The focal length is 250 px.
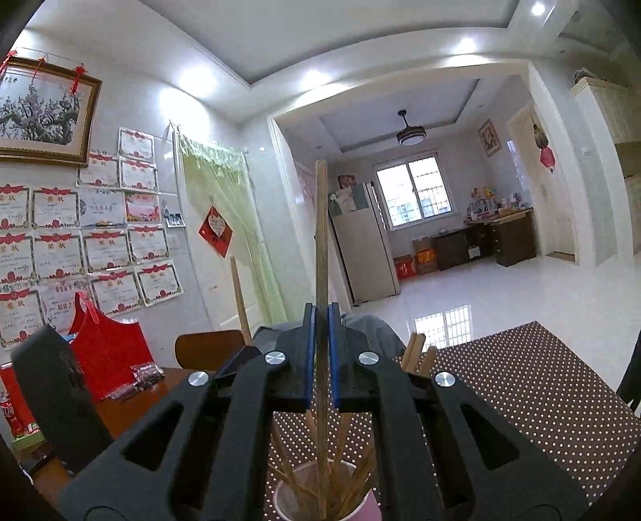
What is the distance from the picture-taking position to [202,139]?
59.18 inches

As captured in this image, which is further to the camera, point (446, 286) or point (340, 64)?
point (446, 286)

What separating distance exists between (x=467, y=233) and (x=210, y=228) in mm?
3097

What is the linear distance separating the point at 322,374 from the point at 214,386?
0.066 meters

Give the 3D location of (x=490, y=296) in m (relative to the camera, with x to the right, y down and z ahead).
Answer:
(1.545, 0.435, 1.843)

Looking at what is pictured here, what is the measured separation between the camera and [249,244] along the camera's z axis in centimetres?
197.6

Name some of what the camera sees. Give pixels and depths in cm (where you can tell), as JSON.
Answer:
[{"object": "pink cup", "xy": [371, 509]}, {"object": "darker chopstick", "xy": [321, 240], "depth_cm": 14.6}, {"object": "brown dotted mat", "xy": [521, 385]}, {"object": "red bag", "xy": [108, 353]}]

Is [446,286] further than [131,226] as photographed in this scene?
Yes

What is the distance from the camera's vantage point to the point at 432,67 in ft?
4.834

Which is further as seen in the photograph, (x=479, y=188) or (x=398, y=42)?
(x=479, y=188)

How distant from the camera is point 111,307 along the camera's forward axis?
72.3 cm

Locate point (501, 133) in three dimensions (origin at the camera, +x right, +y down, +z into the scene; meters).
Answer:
(2.256, -1.429, 2.227)

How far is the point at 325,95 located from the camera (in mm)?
1763

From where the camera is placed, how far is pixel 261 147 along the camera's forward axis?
1954 mm

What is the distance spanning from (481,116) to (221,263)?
3.514m

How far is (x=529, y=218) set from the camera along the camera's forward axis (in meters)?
2.137

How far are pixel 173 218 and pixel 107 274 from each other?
20.75 inches

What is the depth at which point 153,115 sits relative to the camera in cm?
108.1
